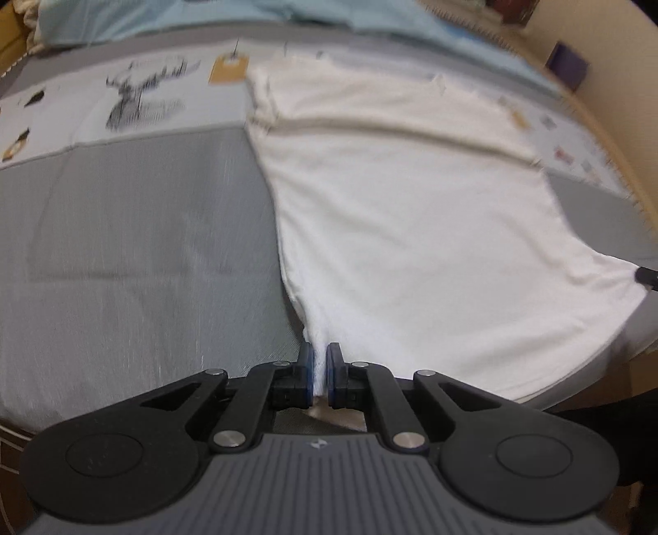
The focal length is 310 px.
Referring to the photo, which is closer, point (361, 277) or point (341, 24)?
point (361, 277)

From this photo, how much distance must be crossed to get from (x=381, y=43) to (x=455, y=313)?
0.631m

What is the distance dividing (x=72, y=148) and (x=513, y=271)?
564 mm

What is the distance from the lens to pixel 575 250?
0.339 m

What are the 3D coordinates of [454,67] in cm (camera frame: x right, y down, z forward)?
(32.0, -50.3, 56.6)

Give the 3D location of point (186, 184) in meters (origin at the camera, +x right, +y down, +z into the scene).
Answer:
(-0.135, -0.090, 0.275)

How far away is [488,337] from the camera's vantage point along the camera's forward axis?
25.3 centimetres

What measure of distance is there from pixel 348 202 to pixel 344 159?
6.5 centimetres

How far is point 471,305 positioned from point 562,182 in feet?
1.328

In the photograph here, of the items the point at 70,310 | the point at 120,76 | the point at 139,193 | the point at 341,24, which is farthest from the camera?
the point at 341,24

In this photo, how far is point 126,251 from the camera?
0.234 m

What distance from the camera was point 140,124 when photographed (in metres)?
0.308

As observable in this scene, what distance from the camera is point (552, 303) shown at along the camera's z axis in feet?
0.939

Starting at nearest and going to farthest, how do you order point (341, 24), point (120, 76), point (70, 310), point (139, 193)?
1. point (70, 310)
2. point (139, 193)
3. point (120, 76)
4. point (341, 24)

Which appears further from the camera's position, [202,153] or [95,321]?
[202,153]

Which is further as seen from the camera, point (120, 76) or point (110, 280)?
point (120, 76)

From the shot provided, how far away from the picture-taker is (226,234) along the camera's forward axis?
0.258m

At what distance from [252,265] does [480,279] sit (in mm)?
218

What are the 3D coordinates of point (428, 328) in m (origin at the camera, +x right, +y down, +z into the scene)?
(0.091, 0.045, 0.250)

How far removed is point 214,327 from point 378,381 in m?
0.168

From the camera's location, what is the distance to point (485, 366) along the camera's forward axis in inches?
9.52

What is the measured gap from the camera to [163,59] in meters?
0.397

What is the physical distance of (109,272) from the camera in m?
0.222
